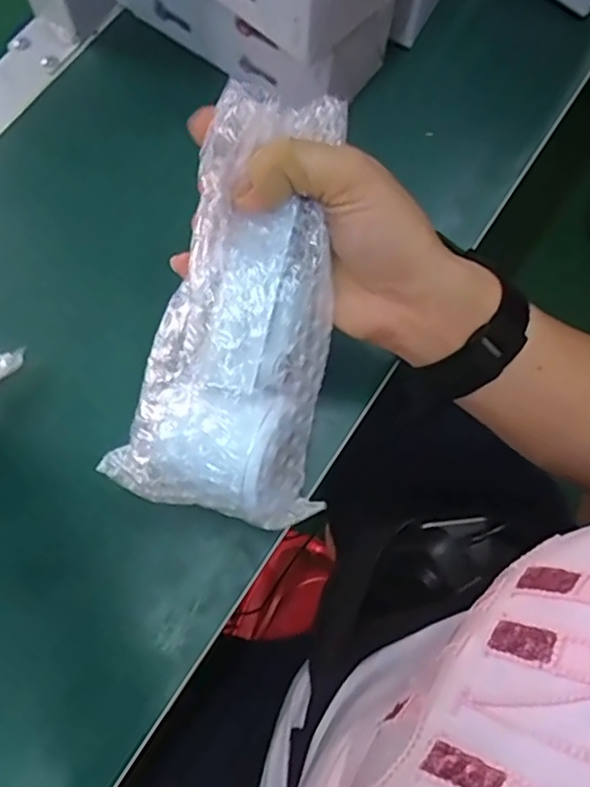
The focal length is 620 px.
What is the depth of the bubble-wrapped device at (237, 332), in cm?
27.1
